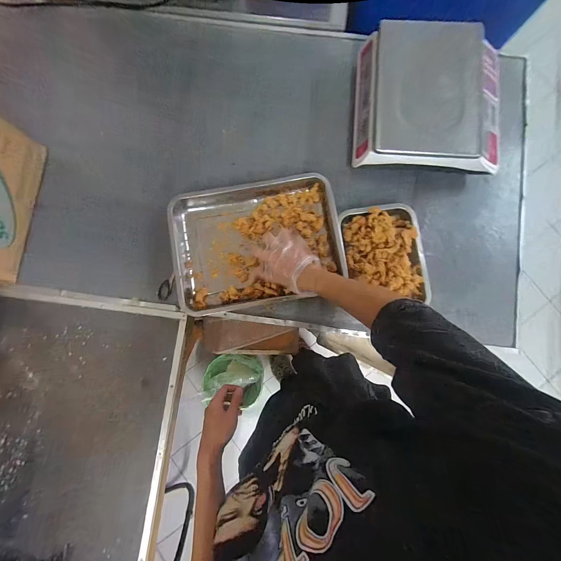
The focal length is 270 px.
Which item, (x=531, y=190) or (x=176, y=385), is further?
(x=531, y=190)

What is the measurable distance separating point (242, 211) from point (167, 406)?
1.648 ft

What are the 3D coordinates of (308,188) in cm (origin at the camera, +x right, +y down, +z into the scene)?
(6.9, -22.9, 66.5)

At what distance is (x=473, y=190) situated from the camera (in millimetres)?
674

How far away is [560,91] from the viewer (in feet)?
4.945

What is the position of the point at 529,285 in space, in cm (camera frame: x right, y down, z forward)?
(133.4, 2.7, 142.6)

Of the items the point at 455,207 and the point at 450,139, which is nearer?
the point at 450,139

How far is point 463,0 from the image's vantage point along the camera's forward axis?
71.5cm

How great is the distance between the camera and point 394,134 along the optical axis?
0.580m

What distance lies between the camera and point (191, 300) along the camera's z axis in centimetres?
63.1

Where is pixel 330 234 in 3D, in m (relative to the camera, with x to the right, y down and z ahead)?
(0.122, -0.112, 0.651)

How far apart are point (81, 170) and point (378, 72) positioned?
2.440ft

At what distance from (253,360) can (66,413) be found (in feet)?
2.192

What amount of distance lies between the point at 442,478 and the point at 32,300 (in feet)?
2.815

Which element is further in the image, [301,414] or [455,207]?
[455,207]

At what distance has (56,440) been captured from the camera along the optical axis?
64.3cm

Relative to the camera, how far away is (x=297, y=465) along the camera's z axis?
31.7 centimetres

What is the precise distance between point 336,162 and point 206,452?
695 mm

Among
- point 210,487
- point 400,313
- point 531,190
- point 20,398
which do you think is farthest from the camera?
point 531,190

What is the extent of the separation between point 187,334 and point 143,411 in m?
0.201

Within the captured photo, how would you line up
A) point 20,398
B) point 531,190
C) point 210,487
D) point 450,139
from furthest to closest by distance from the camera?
point 531,190, point 20,398, point 450,139, point 210,487

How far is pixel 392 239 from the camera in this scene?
0.606 meters

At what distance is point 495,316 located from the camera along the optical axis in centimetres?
63.5
